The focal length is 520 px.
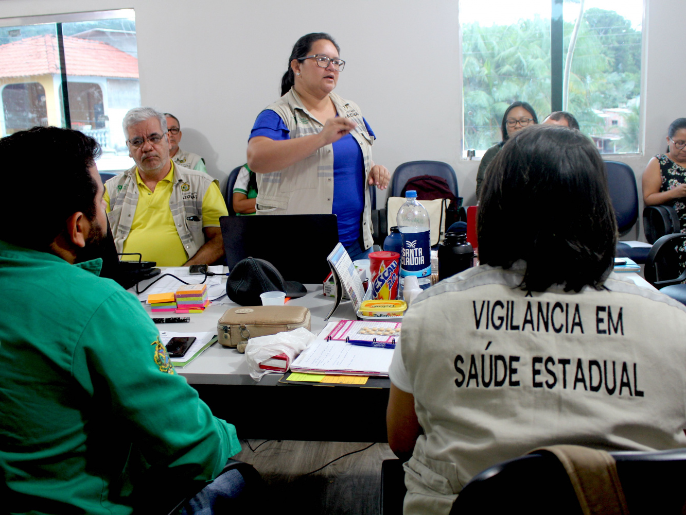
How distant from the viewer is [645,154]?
14.4 feet

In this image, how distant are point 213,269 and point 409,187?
2.30 m

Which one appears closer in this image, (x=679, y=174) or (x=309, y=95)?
(x=309, y=95)

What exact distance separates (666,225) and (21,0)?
19.1 ft

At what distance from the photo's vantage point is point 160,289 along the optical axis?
1.99 m

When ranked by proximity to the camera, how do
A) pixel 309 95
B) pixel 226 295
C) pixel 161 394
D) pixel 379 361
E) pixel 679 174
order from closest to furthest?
pixel 161 394
pixel 379 361
pixel 226 295
pixel 309 95
pixel 679 174

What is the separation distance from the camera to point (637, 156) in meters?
4.42

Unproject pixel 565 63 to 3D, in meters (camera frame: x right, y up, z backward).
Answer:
(1.85, 1.61, -4.39)

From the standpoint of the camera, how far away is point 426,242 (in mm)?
1750

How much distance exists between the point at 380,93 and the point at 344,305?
3187mm

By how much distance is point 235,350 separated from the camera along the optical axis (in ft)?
4.71

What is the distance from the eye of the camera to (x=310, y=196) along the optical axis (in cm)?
235

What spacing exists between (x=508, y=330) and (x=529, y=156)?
0.27 metres

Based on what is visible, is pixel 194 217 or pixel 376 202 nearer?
pixel 194 217

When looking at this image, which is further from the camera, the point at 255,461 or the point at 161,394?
the point at 255,461

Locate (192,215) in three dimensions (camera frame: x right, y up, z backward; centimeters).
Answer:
(-81, 23, -279)

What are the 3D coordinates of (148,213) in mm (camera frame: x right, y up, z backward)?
(-1031, 233, -2767)

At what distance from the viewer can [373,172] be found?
2403 millimetres

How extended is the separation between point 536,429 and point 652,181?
4.12 m

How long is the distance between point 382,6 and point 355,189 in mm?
2653

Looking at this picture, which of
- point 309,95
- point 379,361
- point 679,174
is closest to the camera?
point 379,361

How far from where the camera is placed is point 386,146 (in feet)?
15.1

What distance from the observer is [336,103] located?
2.52 meters
